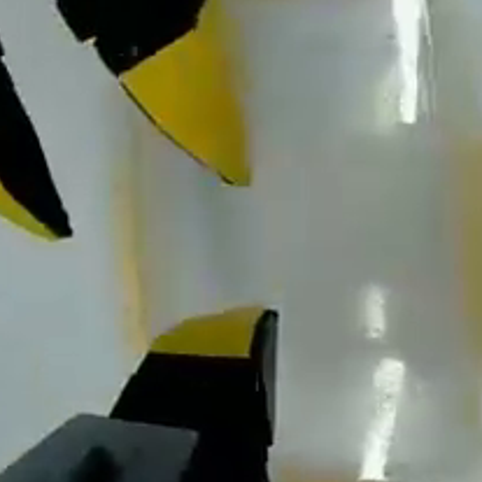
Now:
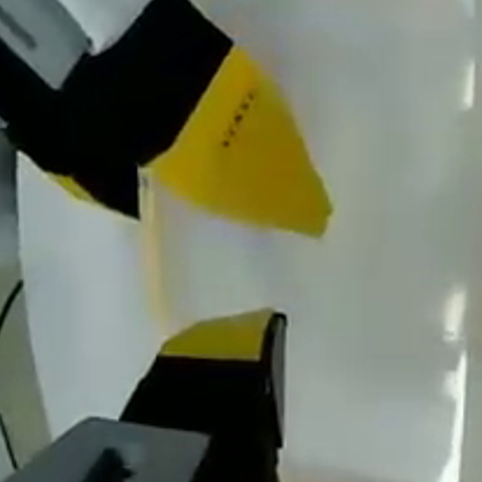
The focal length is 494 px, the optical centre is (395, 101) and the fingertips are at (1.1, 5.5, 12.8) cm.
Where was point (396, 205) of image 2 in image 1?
[354, 204]
